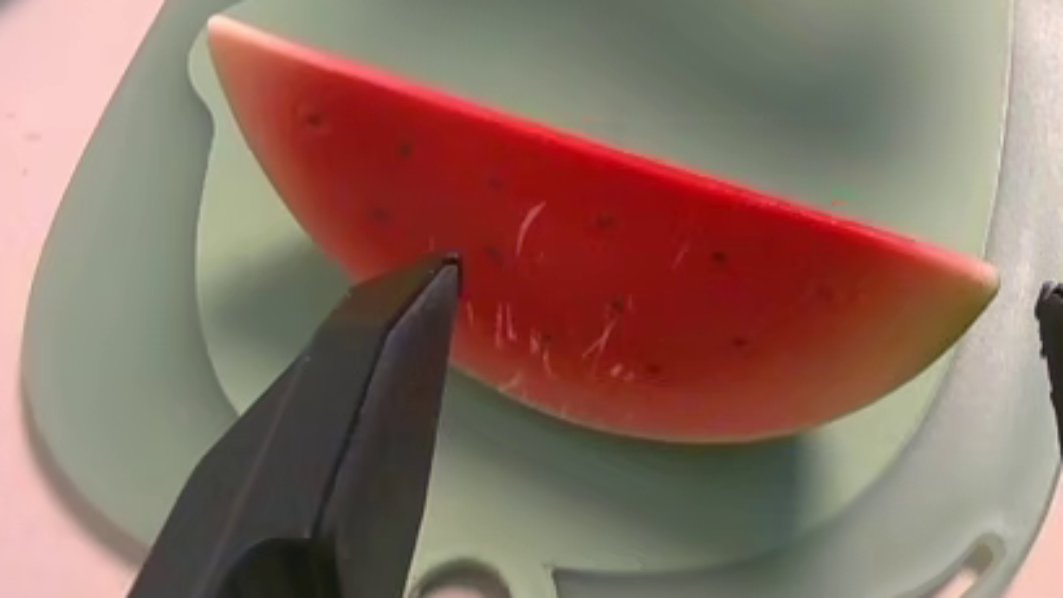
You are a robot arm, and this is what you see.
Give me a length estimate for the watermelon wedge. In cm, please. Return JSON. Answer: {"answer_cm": 10.5}
